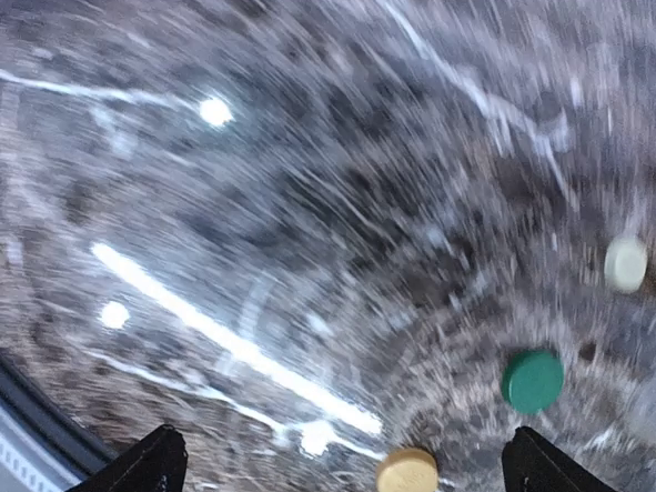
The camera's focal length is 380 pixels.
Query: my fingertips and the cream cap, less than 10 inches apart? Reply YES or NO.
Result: YES
